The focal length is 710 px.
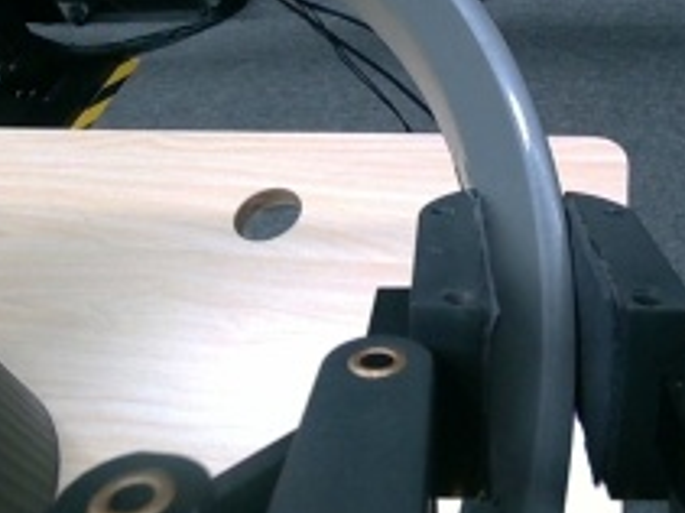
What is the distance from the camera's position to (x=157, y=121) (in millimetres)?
1693

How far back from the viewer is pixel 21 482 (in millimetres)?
398

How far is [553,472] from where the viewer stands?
86 mm

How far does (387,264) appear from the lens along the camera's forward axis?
46.2 centimetres

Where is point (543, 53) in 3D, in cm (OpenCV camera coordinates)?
(45.3, -45.7, 150.9)

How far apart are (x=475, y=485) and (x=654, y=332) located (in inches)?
1.04

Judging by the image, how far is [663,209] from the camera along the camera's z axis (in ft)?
3.85

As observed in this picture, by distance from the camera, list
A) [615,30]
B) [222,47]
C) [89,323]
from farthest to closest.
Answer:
[222,47], [615,30], [89,323]

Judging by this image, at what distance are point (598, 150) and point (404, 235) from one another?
0.15 metres

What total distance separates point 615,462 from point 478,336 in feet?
0.07

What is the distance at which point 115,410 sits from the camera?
448 millimetres

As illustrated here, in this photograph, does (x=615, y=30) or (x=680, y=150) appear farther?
(x=615, y=30)

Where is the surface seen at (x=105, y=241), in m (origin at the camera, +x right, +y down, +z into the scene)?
(-0.167, -0.012, 0.543)

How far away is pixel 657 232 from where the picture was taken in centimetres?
115.2

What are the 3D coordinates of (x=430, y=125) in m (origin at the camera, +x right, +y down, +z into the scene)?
(0.188, -0.278, 1.466)

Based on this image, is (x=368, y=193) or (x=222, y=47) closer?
(x=368, y=193)

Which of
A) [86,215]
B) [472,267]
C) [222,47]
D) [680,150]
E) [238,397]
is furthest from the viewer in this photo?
[222,47]

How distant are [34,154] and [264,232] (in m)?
0.24

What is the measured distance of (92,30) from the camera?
6.365 feet

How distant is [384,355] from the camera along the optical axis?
73 mm

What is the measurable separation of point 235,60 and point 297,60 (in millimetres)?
165

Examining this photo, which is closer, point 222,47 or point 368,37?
point 368,37

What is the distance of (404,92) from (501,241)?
150.3 centimetres
